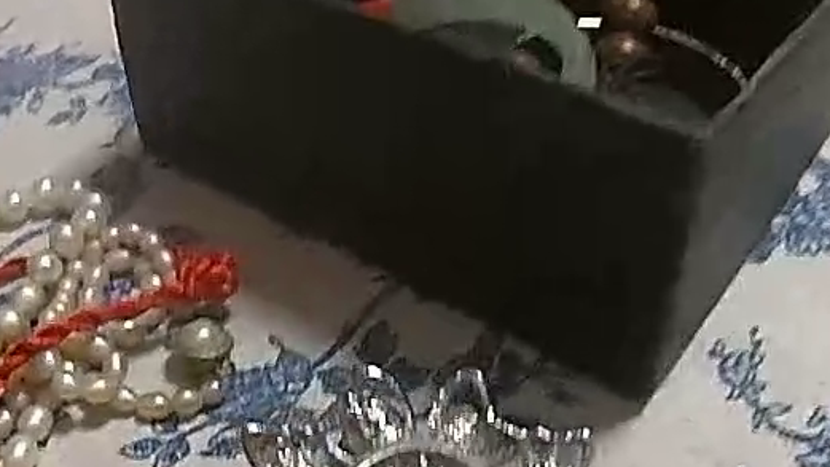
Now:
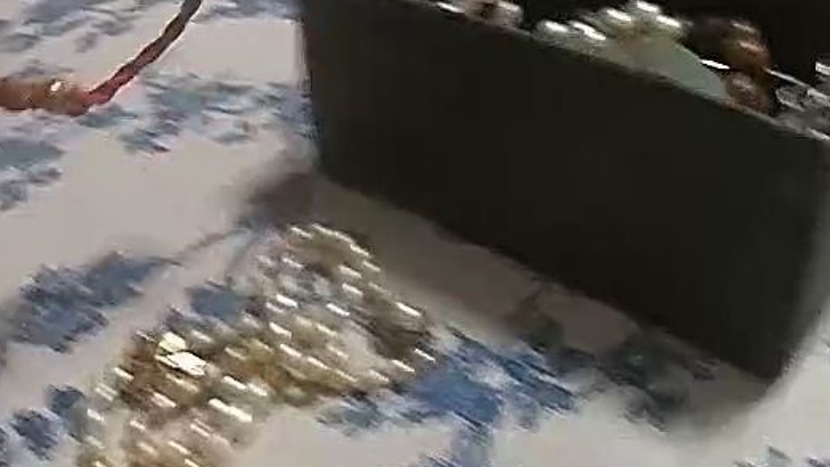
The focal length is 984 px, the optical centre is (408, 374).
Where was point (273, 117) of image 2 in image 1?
[109, 91]
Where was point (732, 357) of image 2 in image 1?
[595, 372]
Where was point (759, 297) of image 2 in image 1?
[626, 303]
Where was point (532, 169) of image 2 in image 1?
[362, 158]
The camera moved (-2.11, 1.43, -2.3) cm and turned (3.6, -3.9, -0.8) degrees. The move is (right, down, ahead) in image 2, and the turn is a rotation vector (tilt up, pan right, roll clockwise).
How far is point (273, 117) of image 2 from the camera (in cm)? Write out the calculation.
Match in image 1: (109, 91)
Lens distortion: too large to triangulate
Depth ≈ 27.1 cm
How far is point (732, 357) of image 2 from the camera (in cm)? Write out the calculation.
Match in image 1: (595, 372)
Lens distortion: too large to triangulate
Depth ≈ 19.0 cm
